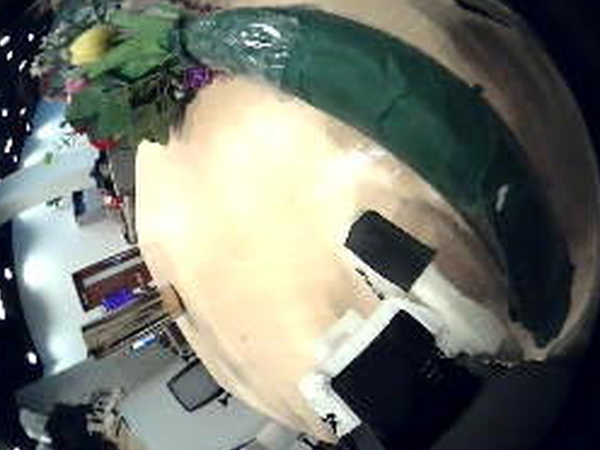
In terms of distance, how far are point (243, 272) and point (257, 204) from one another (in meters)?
0.082

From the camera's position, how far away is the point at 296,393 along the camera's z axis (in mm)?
206

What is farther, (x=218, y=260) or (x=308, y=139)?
(x=218, y=260)

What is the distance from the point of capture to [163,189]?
26.3 centimetres

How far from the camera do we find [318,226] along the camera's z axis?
4.76 inches

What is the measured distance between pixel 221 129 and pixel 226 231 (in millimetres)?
101

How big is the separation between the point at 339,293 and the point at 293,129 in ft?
0.376

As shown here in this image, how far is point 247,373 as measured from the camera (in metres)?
0.289

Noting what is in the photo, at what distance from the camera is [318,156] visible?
0.108m

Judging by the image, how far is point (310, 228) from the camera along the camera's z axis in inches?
4.89

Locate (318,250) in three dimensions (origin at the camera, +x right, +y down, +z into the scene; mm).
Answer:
(13, 17, 126)

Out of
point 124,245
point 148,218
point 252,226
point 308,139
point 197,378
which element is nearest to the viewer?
point 308,139

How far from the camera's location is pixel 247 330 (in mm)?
220

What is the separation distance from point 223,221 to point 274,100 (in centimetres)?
12.4

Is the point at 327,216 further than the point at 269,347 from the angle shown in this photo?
No

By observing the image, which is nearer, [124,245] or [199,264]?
[199,264]

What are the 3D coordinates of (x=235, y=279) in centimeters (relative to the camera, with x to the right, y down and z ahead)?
(-7.3, 6.3, 19.8)

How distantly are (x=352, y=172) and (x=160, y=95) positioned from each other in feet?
0.633

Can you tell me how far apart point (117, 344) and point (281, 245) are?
49.5 centimetres

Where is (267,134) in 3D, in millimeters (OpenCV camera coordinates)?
(-22, -65, 122)

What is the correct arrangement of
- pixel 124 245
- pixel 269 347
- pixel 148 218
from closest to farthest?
pixel 269 347, pixel 148 218, pixel 124 245

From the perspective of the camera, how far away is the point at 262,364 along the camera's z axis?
23.2cm

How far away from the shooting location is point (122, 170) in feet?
6.142
